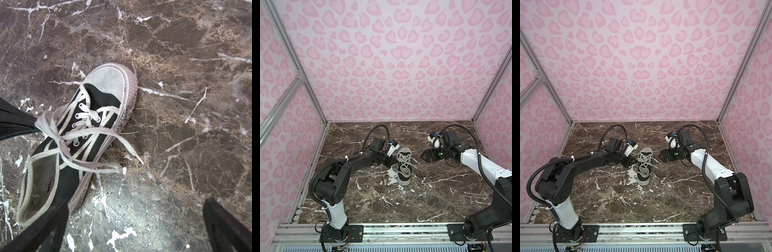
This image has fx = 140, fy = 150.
**How far apart are the fingertips and the knot located at (59,137)?**
138 mm

